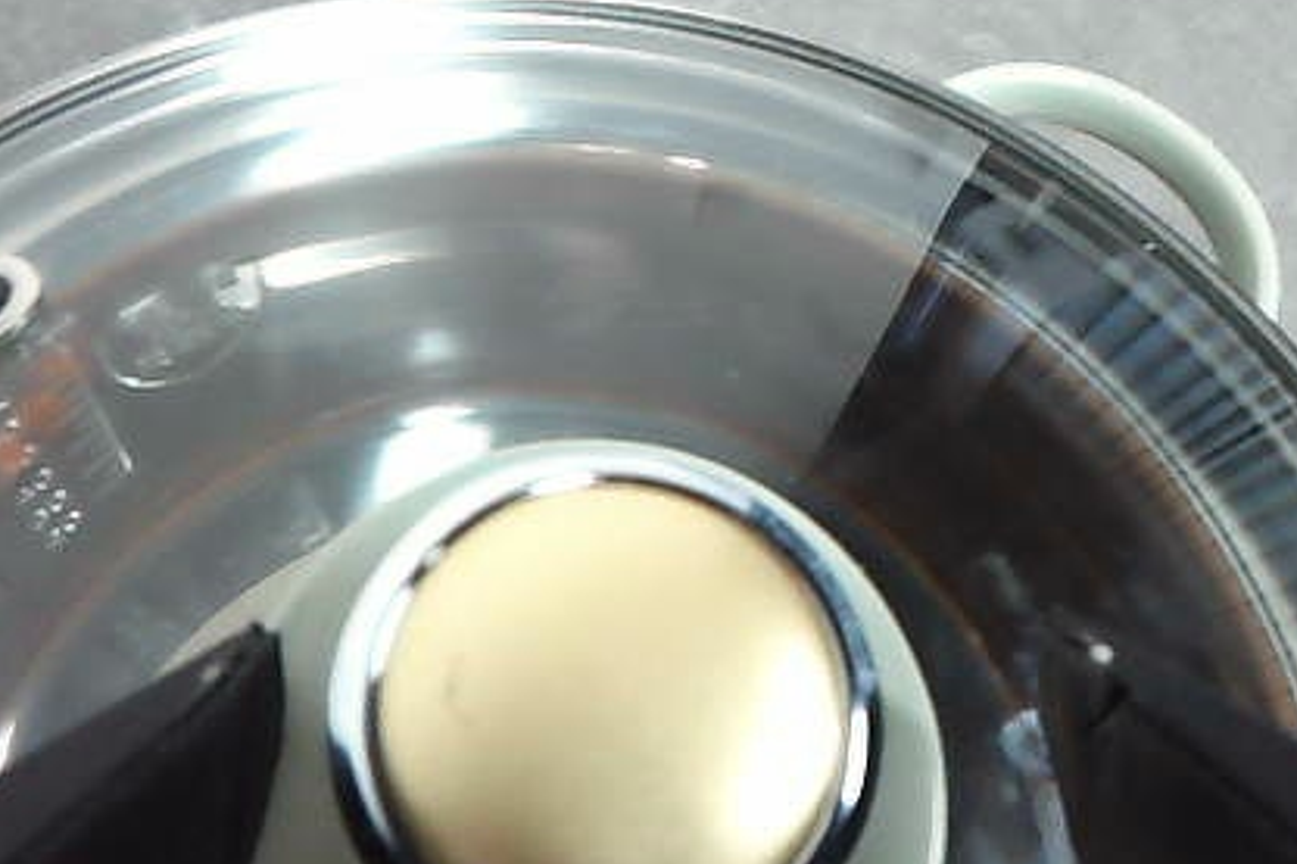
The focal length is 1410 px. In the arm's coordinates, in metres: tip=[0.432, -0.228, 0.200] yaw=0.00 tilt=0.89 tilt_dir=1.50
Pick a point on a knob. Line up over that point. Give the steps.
Knob: at (612, 706)
Where the gripper would land: (660, 666)
Gap right in the image ≈ -0.005 m
Gap up in the image ≈ -0.008 m
Image right, in the arm's axes = (cos(yaw), sin(yaw)) = (cos(0.00), sin(0.00)) = (1.000, 0.000)
Image up, in the arm's axes = (-sin(yaw), cos(yaw)) = (0.000, 1.000)
Move = gap right · image right + gap up · image up = -0.005 · (1.000, 0.000) + (-0.008) · (0.000, 1.000) = (-0.005, -0.008) m
New position = tip + move = (0.432, -0.228) + (-0.005, -0.008) = (0.427, -0.236) m
Distance to move = √((-0.005)² + (-0.008)²) = 0.009 m
Lined up to begin with (within 0.02 m)? 0.009 < 0.02, so yes
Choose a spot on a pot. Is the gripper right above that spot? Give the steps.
Pot: at (1136, 148)
Where the gripper would land: (660, 666)
Gap right in the image ≈ 0.087 m
Gap up in the image ≈ 0.112 m
Image right, in the arm's axes = (cos(yaw), sin(yaw)) = (cos(0.00), sin(0.00)) = (1.000, 0.000)
Image up, in the arm's axes = (-sin(yaw), cos(yaw)) = (0.000, 1.000)
Move = gap right · image right + gap up · image up = 0.087 · (1.000, 0.000) + 0.112 · (0.000, 1.000) = (0.087, 0.112) m
New position = tip + move = (0.432, -0.228) + (0.087, 0.112) = (0.519, -0.116) m
Distance to move = √(0.087² + 0.112²) = 0.142 m
Lined up (within 0.02 m)? 0.142 ≥ 0.02, so no
